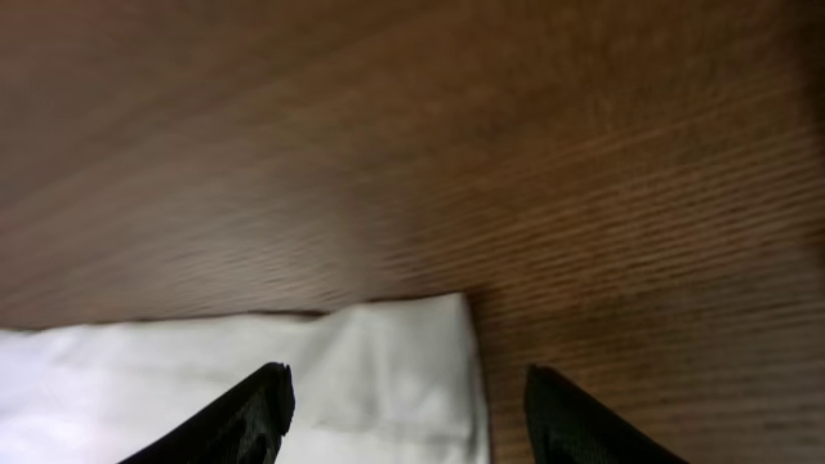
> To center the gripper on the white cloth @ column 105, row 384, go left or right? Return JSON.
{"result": "left"}
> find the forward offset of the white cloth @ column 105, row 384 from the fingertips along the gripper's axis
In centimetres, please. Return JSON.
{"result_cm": 5.4}
